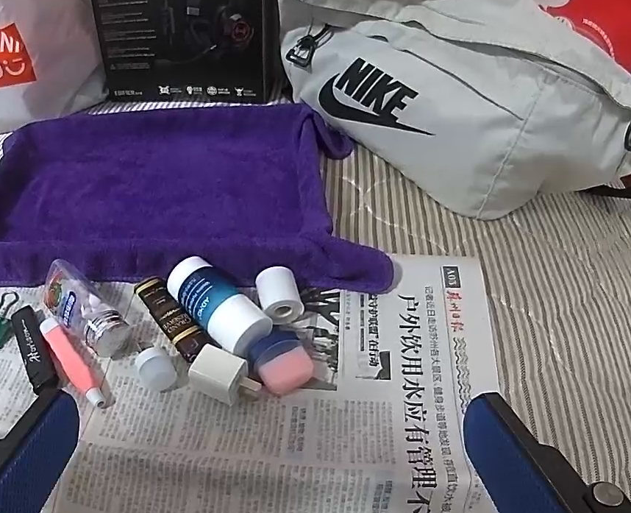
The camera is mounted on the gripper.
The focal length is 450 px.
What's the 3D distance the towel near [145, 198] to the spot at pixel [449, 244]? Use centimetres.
28.0
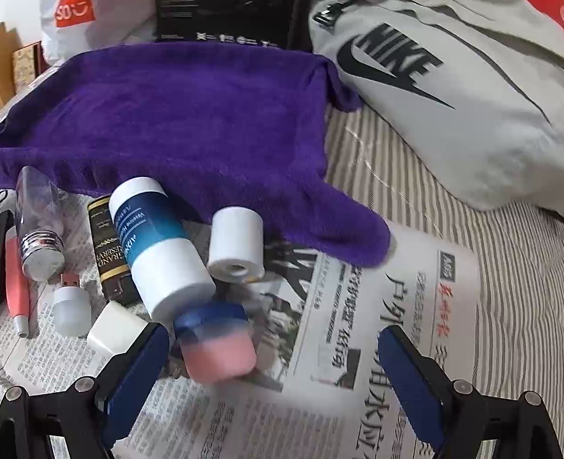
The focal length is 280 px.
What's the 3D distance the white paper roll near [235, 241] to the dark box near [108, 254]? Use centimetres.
7.7
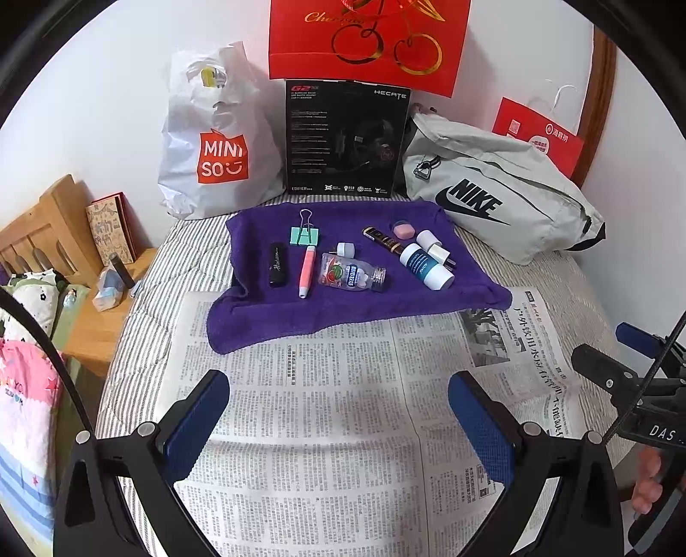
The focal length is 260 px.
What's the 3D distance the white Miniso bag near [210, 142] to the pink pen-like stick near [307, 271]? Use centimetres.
25.8
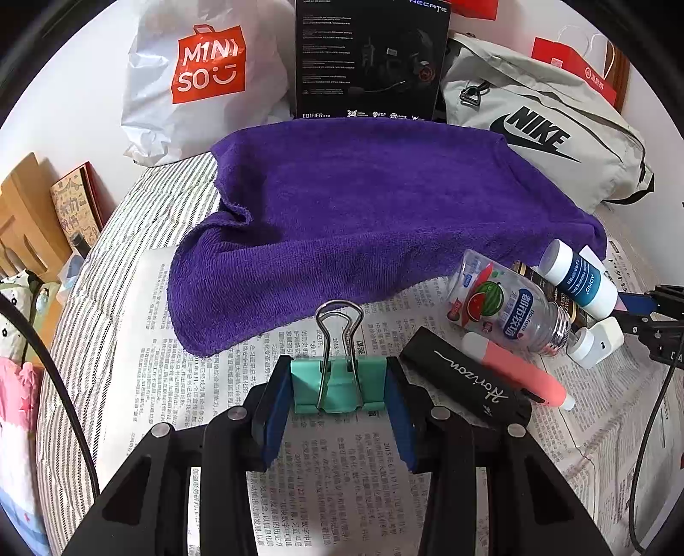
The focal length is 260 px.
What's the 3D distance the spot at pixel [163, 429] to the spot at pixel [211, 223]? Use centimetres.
10.4
